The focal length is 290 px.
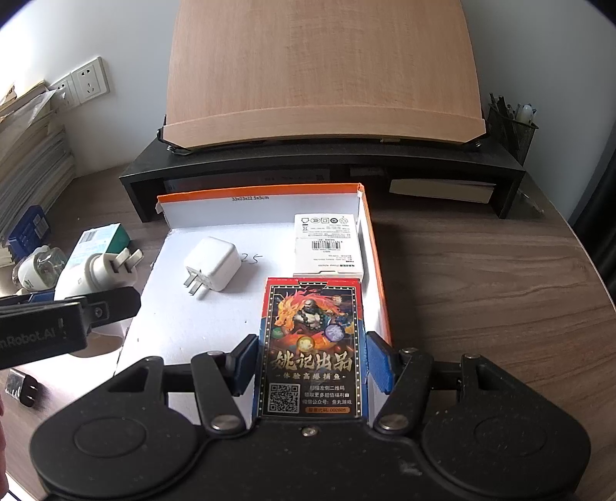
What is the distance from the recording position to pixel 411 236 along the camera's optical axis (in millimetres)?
296

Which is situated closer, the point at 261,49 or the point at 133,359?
the point at 133,359

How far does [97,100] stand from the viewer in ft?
1.233

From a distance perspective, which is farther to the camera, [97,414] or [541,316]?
[541,316]

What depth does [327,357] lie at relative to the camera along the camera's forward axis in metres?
0.131

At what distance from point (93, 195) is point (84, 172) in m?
0.165

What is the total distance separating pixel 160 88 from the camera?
1.248 feet

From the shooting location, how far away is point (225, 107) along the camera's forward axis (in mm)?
284

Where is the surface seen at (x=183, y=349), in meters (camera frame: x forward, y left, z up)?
(0.221, 0.108, -0.067)

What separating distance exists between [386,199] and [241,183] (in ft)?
0.587

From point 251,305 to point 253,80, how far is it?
25.1 centimetres

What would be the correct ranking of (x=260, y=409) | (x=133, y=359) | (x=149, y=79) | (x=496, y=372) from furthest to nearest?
(x=149, y=79) > (x=133, y=359) > (x=260, y=409) > (x=496, y=372)

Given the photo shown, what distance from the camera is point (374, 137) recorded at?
276 mm

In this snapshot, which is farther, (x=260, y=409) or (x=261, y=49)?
(x=261, y=49)

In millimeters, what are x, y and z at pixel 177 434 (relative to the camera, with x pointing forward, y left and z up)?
(49, 28, -35)

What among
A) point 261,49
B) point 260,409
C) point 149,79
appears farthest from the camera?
point 149,79

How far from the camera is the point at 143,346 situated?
8.75 inches

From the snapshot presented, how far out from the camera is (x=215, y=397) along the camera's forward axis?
0.067 m

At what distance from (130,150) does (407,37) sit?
53.5cm

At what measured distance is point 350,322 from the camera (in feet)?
0.465

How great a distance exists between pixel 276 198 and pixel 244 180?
7.5 centimetres

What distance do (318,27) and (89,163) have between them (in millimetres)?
568

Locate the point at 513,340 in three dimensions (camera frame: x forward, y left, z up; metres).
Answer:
(0.208, -0.185, -0.063)
